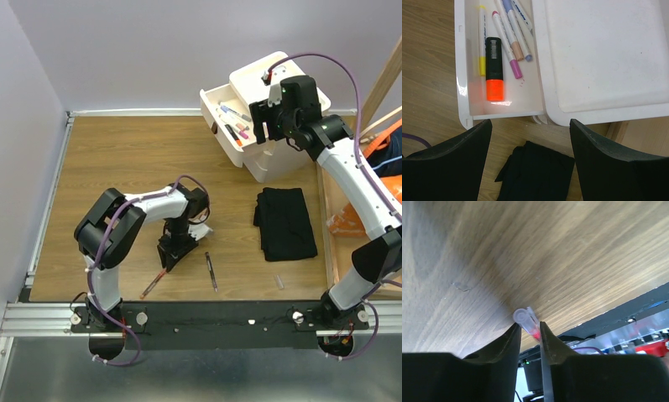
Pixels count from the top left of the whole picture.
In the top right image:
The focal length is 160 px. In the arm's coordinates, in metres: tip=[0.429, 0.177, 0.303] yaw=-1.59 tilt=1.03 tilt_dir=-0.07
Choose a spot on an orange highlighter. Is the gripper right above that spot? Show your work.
Orange highlighter: pixel (494, 69)
Where the gripper would land: (523, 126)
Offset right in the image ≈ -0.051 m
Offset up in the image ≈ 0.087 m
Image right, in the arm's axes = (cos(yaw), sin(yaw)) = (cos(-1.59), sin(-1.59)) = (-0.019, -1.000)
Image up, in the arm's axes = (-sin(yaw), cos(yaw)) = (1.000, -0.019)
Move = offset right × image right + offset up × image up = -0.051 × (-0.019, -1.000) + 0.087 × (1.000, -0.019) = (0.088, 0.049) m
Goal = tip + move = (0.429, 0.177) + (0.088, 0.049) = (0.517, 0.226) m
Length of the move = √(0.088² + 0.049²) = 0.101 m
Lined up (within 0.02 m)? 0.101 ≥ 0.02, so no
